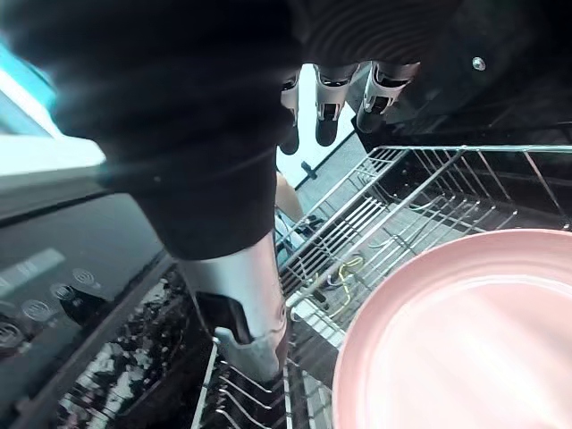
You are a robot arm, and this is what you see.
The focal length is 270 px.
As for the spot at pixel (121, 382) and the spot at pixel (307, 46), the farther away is the spot at pixel (121, 382).
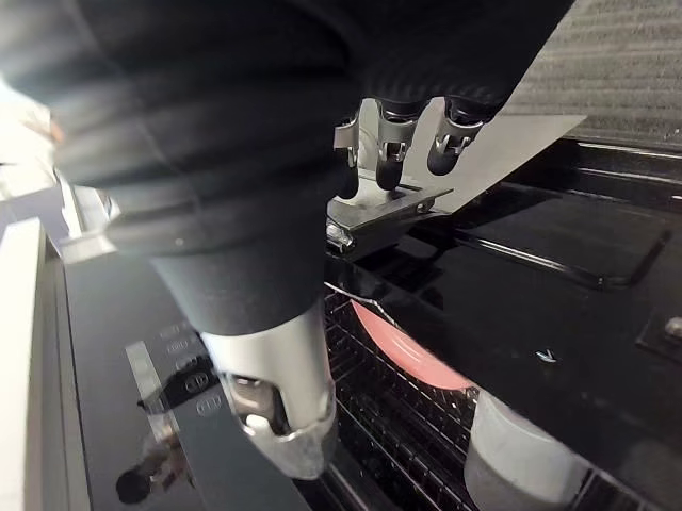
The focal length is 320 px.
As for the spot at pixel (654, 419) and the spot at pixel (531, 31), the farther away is the spot at pixel (654, 419).
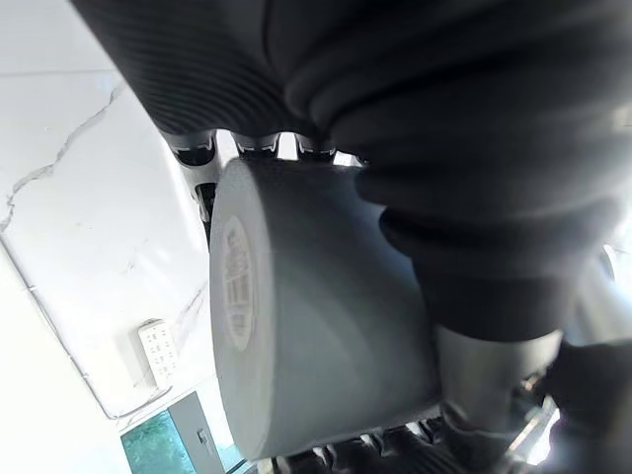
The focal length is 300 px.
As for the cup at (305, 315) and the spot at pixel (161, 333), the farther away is the spot at pixel (161, 333).
